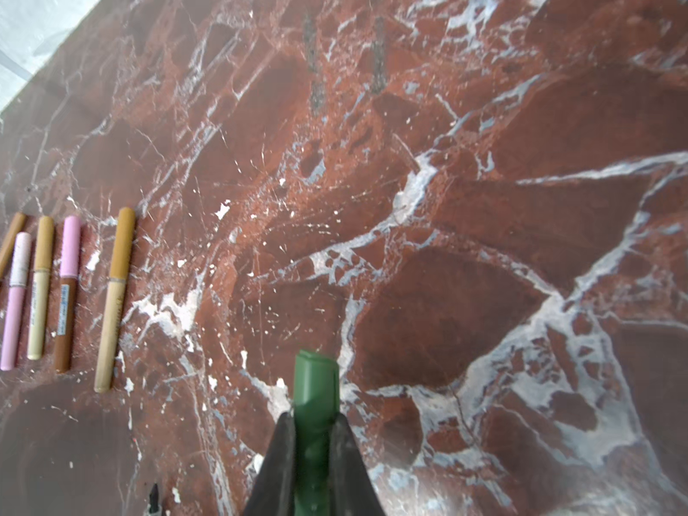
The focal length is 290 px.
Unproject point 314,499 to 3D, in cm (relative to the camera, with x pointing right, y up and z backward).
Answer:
(-0.9, -6.3, -8.0)

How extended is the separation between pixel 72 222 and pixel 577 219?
0.386 m

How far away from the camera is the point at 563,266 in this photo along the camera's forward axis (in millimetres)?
134

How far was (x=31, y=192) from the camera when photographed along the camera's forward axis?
0.323 metres

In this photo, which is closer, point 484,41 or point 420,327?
point 420,327

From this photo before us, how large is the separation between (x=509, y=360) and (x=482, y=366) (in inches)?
0.42

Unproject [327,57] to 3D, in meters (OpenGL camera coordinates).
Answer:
(-0.013, 0.129, -0.201)

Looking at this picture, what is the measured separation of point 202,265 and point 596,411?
0.714 ft

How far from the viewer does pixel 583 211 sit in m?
0.136

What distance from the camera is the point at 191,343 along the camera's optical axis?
18.9 centimetres

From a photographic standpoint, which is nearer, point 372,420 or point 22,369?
point 372,420

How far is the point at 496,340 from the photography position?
13.5 cm

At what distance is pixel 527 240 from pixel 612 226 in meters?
0.028

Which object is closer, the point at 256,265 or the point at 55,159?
the point at 256,265

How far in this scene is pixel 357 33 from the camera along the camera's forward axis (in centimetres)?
19.7

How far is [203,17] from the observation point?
264 mm

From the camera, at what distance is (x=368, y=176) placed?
6.77 inches

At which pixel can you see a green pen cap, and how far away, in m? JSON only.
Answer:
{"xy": [315, 379], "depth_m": 0.087}
